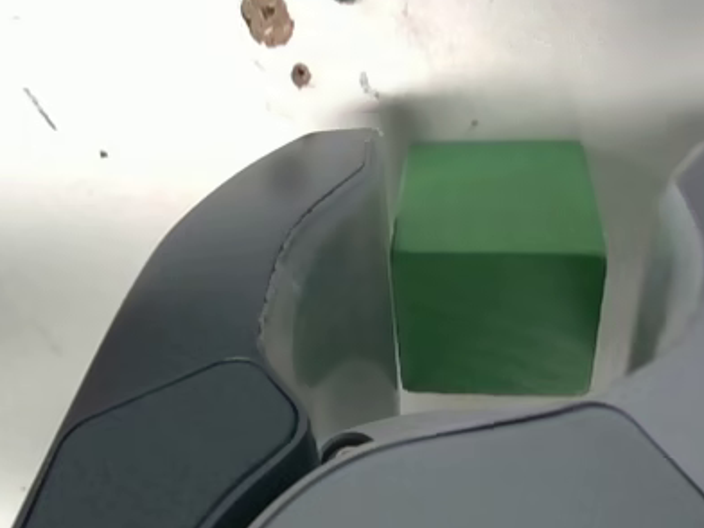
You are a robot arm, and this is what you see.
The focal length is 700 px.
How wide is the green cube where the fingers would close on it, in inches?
1.4
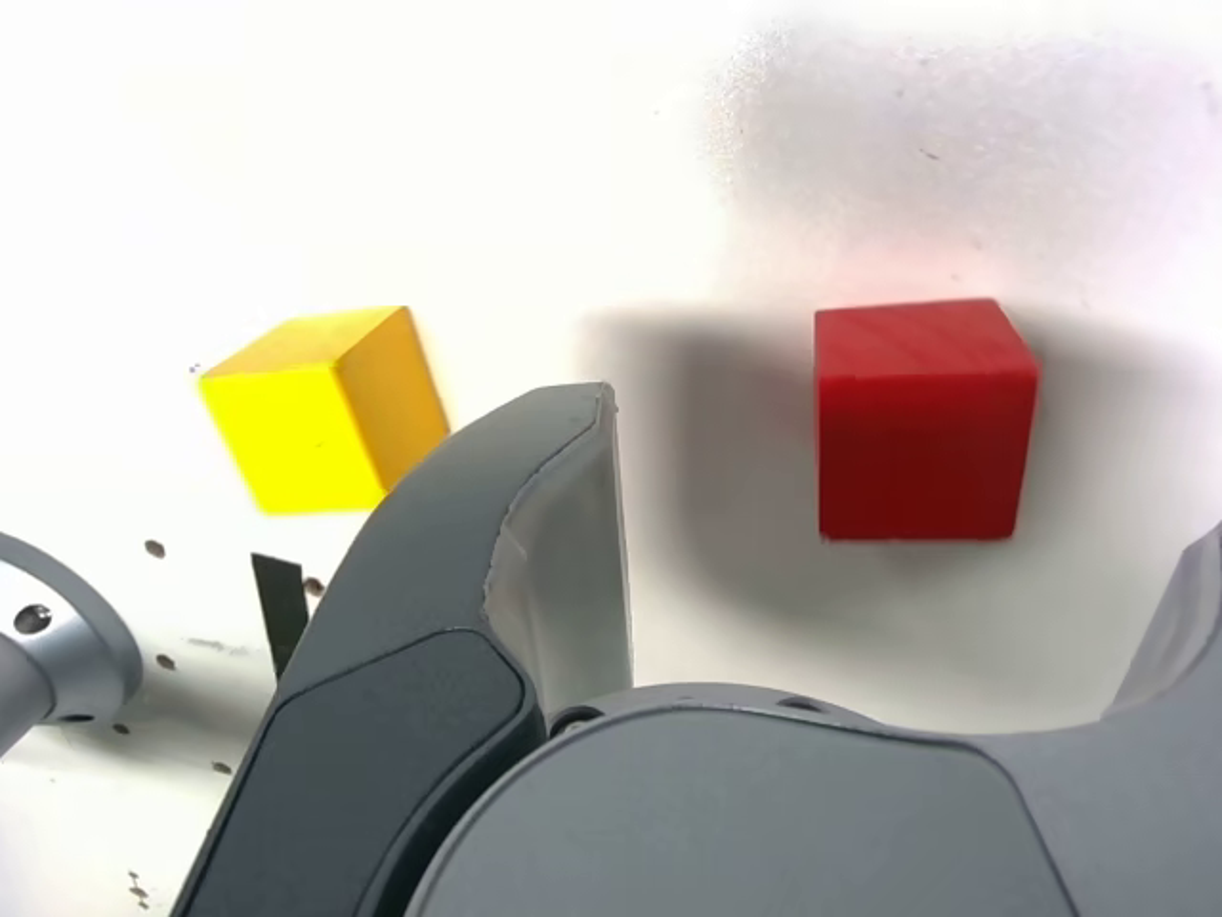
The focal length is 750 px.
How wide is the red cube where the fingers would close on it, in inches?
1.6
